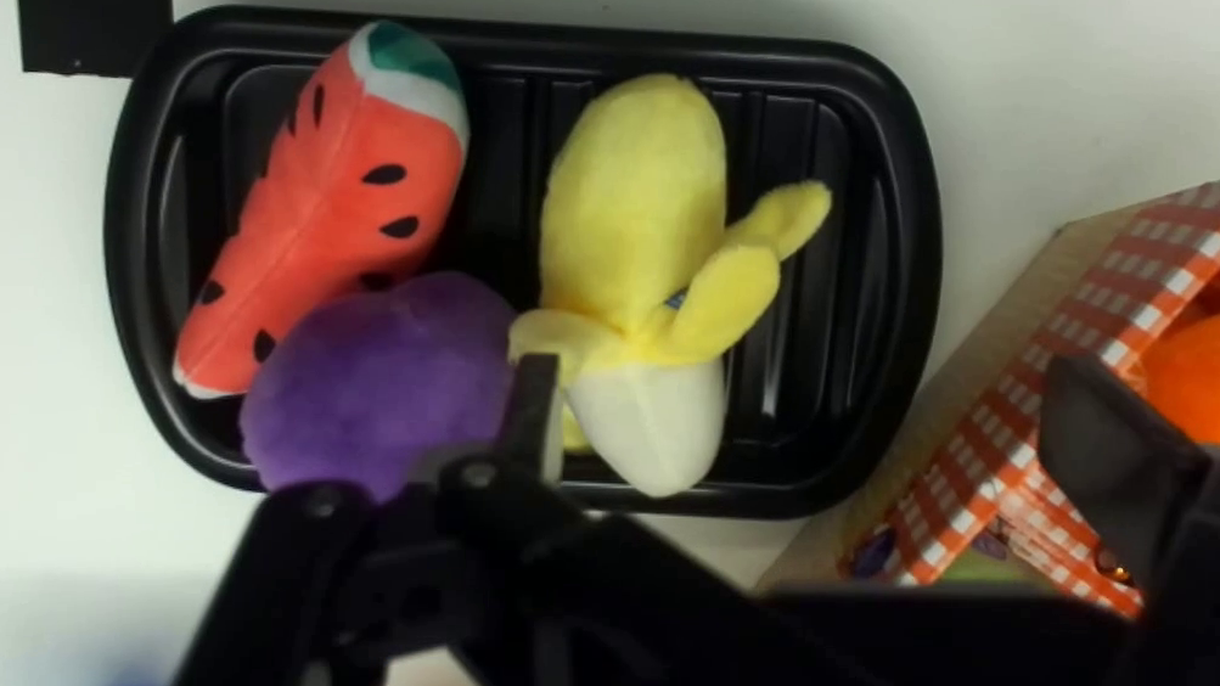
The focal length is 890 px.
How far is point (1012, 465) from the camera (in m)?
0.213
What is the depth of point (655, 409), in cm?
25.8
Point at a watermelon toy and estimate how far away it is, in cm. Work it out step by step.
Pixel: (353, 208)
Endpoints: (250, 188), (413, 267)
Size in the image = sqrt((413 - 250)**2 + (267 - 188)**2) = 181 px
Physical size ~ 5.1 cm
Distance from the camera = focal length * physical size / size in the image = 890 * 5.1 / 181 = 25.1 cm
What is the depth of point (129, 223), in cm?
27.7
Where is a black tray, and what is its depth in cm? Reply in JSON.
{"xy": [918, 195], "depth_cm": 26.9}
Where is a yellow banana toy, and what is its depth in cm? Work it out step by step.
Pixel: (639, 208)
Endpoints: (540, 228), (752, 327)
Size in the image = sqrt((752 - 540)**2 + (327 - 228)**2) = 234 px
Physical size ~ 6.7 cm
Distance from the camera = focal length * physical size / size in the image = 890 * 6.7 / 234 = 25.5 cm
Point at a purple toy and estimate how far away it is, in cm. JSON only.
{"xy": [377, 377], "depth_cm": 23.5}
